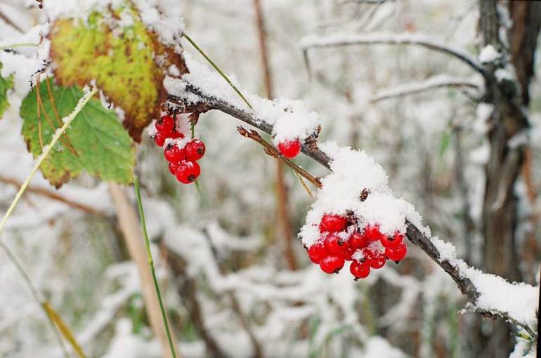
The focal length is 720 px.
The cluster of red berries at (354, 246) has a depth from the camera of 25.8 cm.
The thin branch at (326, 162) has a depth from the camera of 24.8 cm.
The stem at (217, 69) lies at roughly 23.7 cm from the camera.
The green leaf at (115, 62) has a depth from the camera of 21.7 cm.
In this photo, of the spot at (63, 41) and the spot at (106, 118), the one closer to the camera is the spot at (63, 41).
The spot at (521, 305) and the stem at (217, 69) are 13.3 cm apart.
